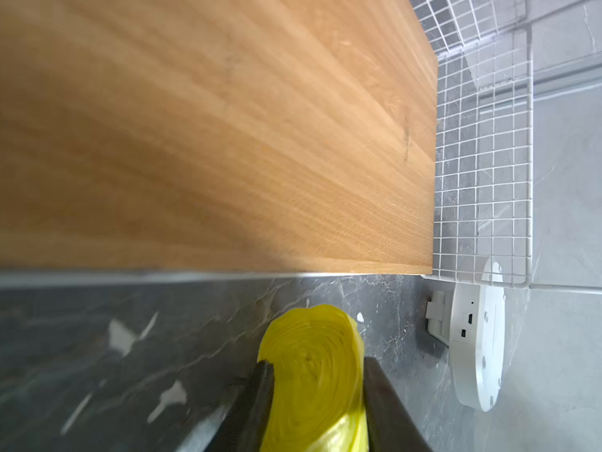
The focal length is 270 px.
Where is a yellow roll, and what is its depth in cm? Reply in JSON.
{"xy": [316, 432], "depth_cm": 7.2}
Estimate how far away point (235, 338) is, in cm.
9.7
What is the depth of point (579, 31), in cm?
38.4
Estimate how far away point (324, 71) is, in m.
0.119
